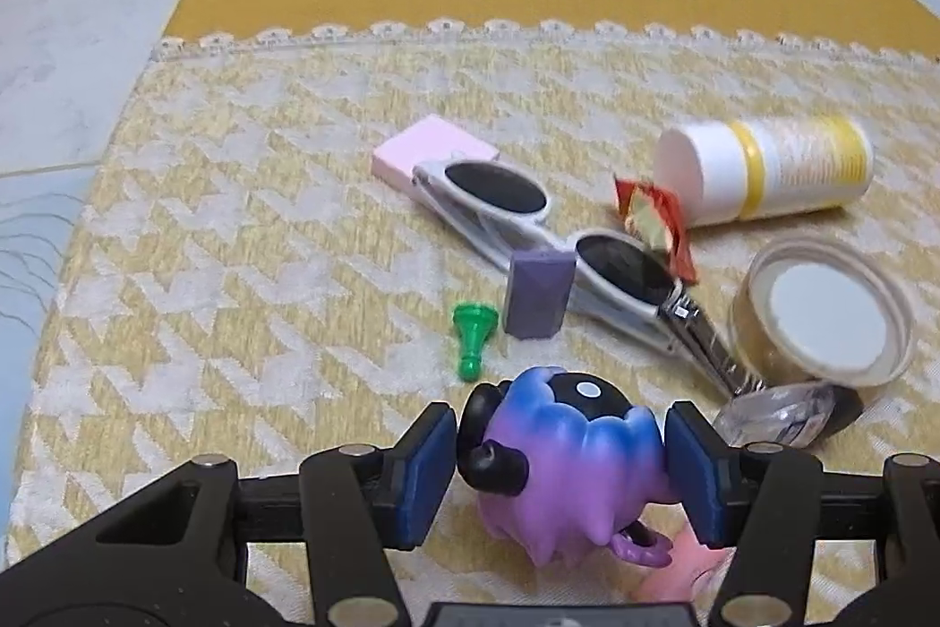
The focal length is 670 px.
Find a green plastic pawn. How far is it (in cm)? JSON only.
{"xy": [471, 341], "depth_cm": 23.1}
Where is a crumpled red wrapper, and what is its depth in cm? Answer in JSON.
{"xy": [653, 220], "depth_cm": 26.9}
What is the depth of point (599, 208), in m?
0.301
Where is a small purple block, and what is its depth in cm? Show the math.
Pixel: (538, 292)
Edges: (507, 290), (568, 297)
Span in pixels = sqrt((568 - 507)^2 + (297 - 290)^2) = 61 px
Physical span: about 2.2 cm
Distance = focal length * physical span / span in pixels = 670 * 2.2 / 61 = 24.2 cm
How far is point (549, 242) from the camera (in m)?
0.246
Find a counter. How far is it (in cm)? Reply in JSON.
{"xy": [12, 90], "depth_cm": 29.9}
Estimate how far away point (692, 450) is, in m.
0.125
